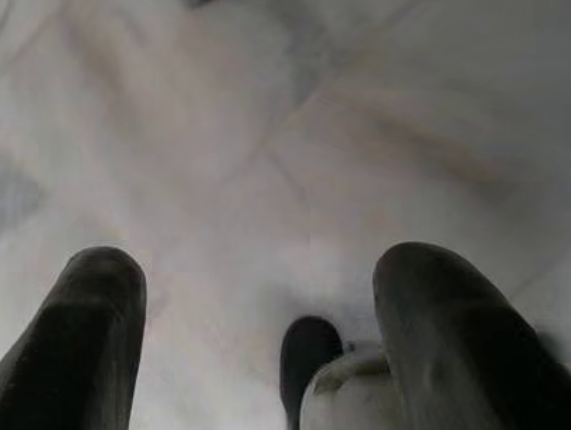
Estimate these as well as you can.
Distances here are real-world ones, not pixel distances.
**Report the point-to-point distance between pixel (318, 233) and pixel (257, 247).**
about 2.8 in

**Taking 10 in as the threshold, is pixel (322, 88) beyond it from the camera?**
yes

**What distance separates pixel (220, 183) from the camera?**
about 25.6 in

**What's the distance to pixel (318, 233) from the camera position?**
about 25.8 in

**Estimate depth: pixel (397, 257).**
about 4.0 in

**Find the depth of pixel (16, 51).**
about 25.4 in

**Next, the distance between pixel (322, 88) and pixel (16, 51).**
about 13.9 in

**Distance between pixel (89, 152) and pixel (397, 257) please**
about 23.5 in

